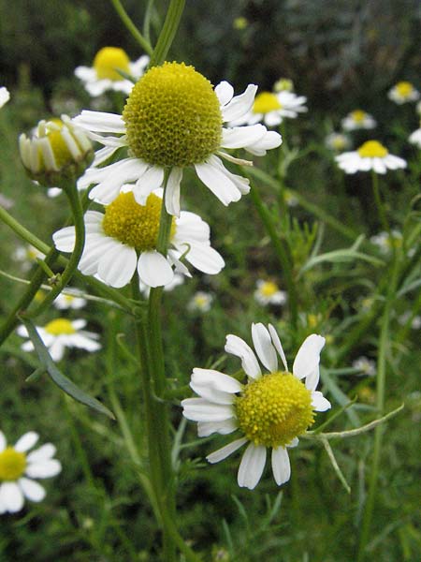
A string stretched from the white petal at (264, 347) to the domed yellow disc floret at (173, 116) would measure 23 millimeters.
The white daisy flower at (174, 136) is roughly 18 millimeters across.
